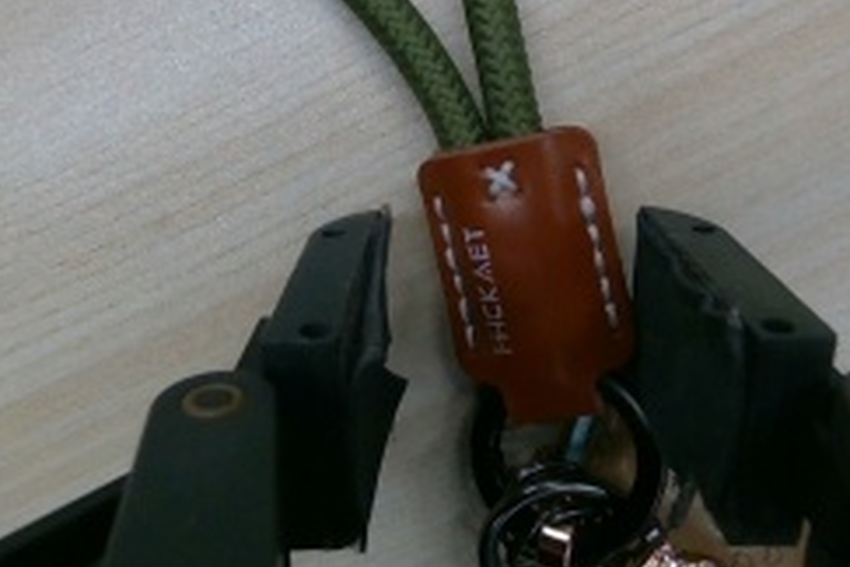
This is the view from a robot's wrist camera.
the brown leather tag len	0.035 m
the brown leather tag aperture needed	0.024 m
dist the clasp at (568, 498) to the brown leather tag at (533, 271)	0.028 m
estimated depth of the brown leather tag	0.098 m
